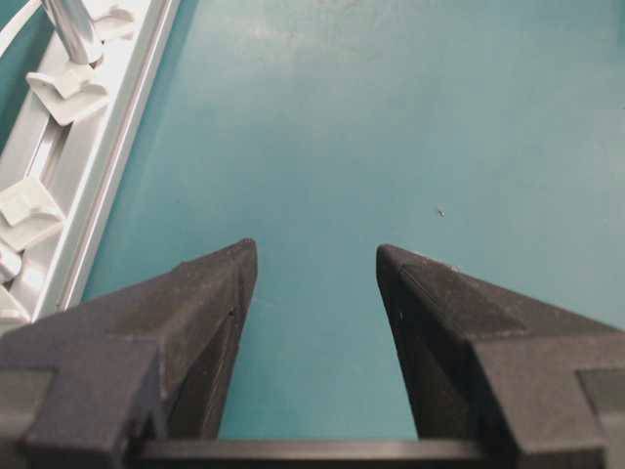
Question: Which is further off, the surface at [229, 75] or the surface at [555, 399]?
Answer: The surface at [229, 75], it's more distant.

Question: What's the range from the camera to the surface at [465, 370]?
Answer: About 0.079 metres from the camera.

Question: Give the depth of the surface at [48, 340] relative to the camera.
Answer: Close to 0.077 metres.

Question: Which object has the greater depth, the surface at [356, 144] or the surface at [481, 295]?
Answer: The surface at [356, 144] is further.

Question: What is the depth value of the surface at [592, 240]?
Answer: Depth: 0.232 metres.

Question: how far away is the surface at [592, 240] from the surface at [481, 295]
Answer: That's roughly 0.157 metres.

